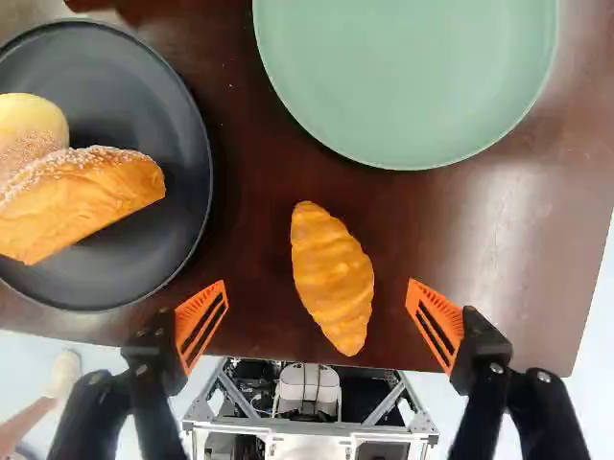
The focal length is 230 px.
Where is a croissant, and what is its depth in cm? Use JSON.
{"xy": [332, 279], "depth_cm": 18.0}
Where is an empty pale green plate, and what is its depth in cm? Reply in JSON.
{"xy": [408, 77], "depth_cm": 20.0}
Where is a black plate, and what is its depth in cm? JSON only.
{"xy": [126, 258], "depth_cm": 21.8}
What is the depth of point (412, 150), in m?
0.20
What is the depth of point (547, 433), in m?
0.08
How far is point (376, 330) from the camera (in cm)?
23.5
